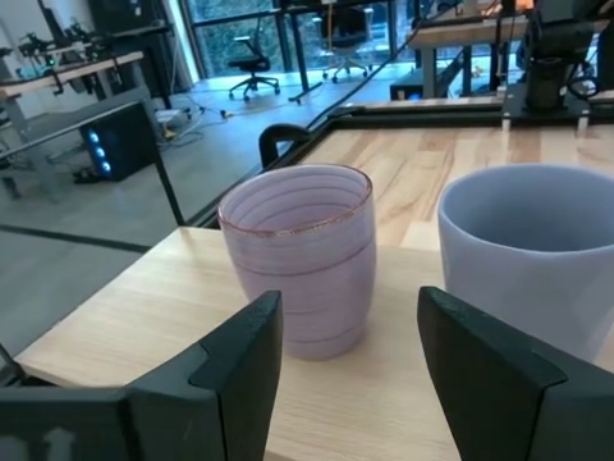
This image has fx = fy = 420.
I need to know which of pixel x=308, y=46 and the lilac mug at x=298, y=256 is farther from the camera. Pixel x=308, y=46
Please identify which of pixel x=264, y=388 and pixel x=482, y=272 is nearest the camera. Pixel x=264, y=388
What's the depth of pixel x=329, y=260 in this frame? 0.210 metres
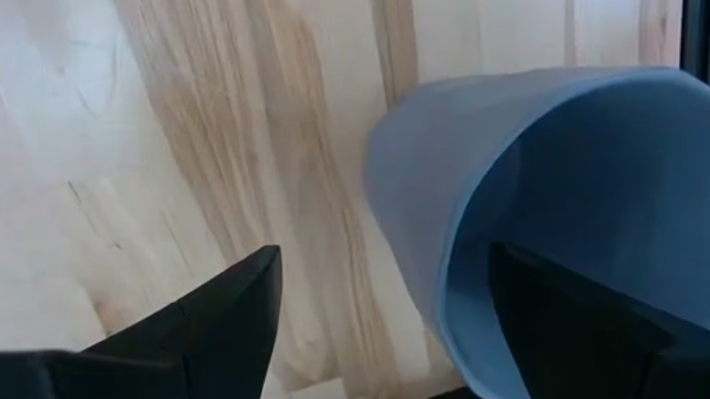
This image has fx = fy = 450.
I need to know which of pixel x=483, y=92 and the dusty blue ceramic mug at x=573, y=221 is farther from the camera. The dusty blue ceramic mug at x=573, y=221
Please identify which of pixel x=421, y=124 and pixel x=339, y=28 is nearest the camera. Pixel x=421, y=124
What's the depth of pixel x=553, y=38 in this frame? 0.193 metres
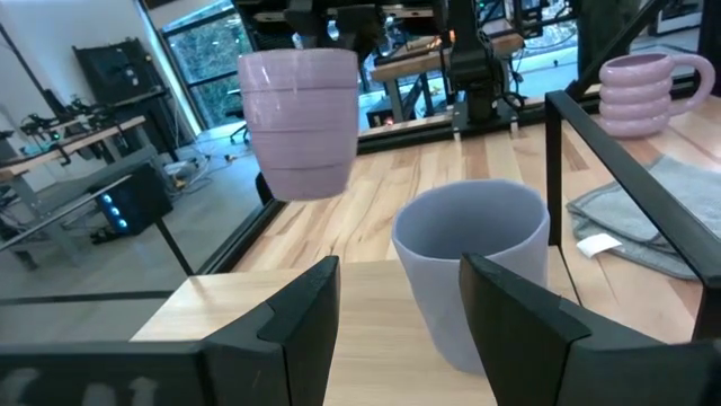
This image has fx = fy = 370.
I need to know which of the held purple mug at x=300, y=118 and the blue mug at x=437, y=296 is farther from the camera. The held purple mug
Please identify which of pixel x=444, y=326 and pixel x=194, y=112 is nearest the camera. Pixel x=444, y=326
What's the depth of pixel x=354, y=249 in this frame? 0.487 metres
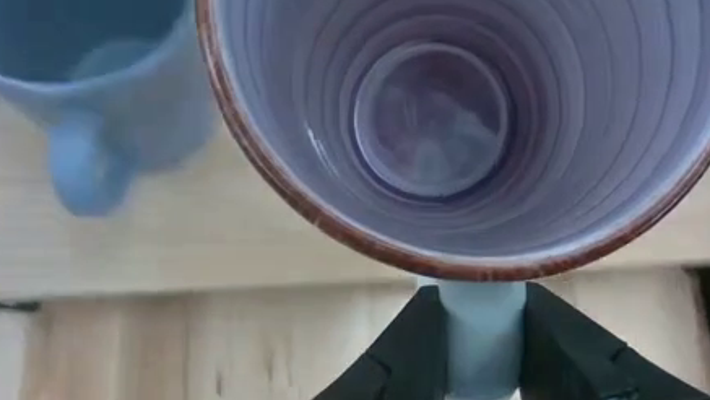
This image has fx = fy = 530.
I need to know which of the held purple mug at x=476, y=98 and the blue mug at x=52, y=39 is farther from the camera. The blue mug
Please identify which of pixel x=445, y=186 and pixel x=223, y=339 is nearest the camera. Pixel x=445, y=186
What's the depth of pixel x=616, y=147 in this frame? 0.100 metres
